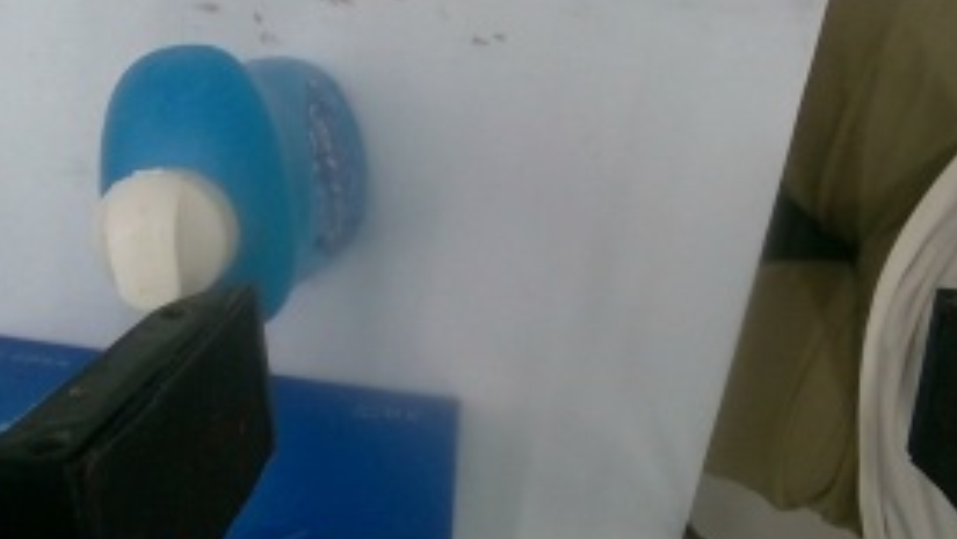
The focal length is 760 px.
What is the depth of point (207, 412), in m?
0.081
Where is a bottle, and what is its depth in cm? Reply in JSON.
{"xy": [283, 172], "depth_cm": 22.0}
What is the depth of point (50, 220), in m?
0.370
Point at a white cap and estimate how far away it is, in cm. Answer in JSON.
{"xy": [165, 234], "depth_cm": 17.7}
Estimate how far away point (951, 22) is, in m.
0.479
